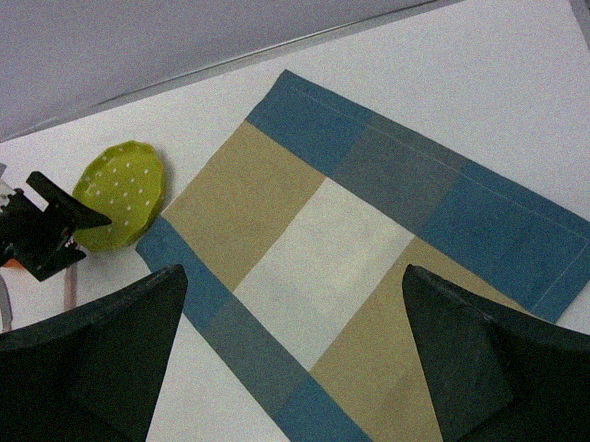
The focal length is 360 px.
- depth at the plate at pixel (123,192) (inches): 23.6
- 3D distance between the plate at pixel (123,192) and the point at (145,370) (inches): 21.7
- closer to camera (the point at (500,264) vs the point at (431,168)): point at (500,264)
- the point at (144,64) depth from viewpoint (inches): 26.0
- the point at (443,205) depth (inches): 16.2
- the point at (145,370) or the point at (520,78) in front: point at (145,370)
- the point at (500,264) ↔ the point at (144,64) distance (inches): 25.7
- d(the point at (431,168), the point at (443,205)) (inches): 2.0
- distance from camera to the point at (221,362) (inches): 17.4
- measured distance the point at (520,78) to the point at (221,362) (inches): 19.7
